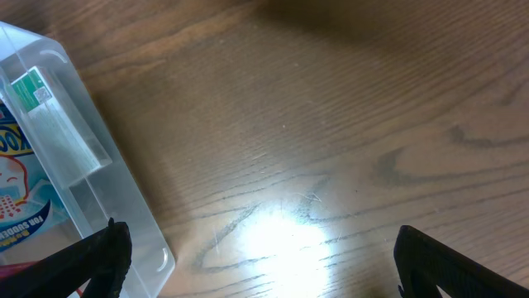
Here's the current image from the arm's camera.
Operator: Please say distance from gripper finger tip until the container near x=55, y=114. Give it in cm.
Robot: About 28.2 cm.
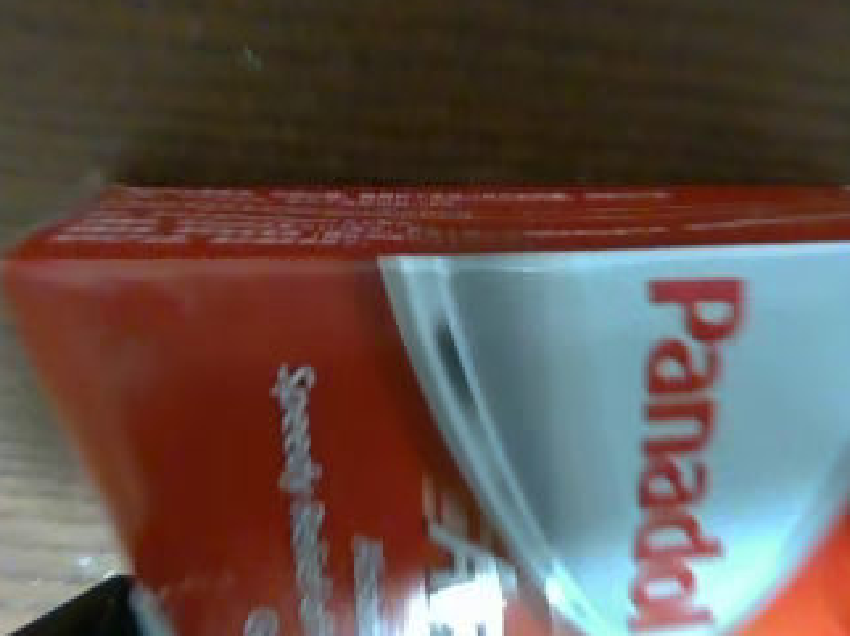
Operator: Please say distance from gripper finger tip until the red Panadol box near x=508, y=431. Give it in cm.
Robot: About 3.2 cm.
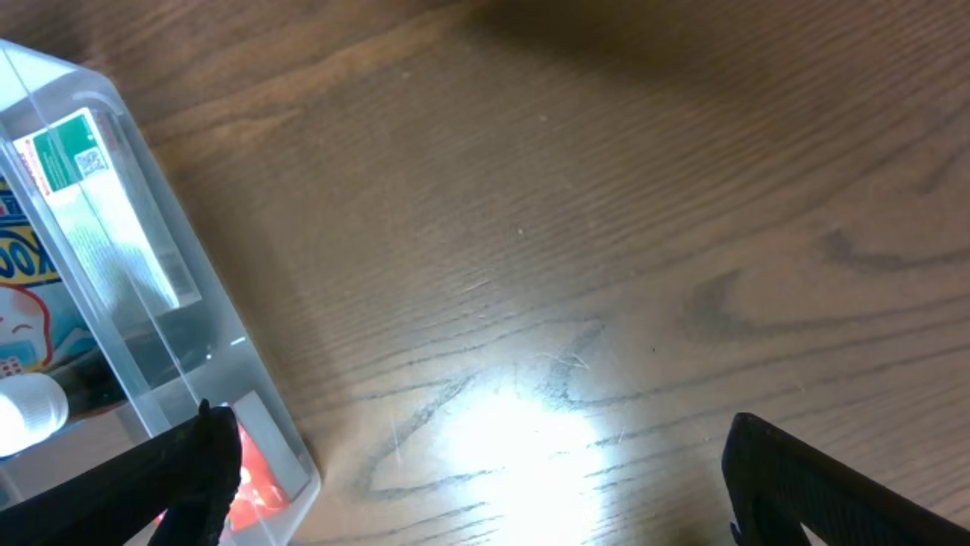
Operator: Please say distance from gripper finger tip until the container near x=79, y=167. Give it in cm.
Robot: About 29.5 cm.
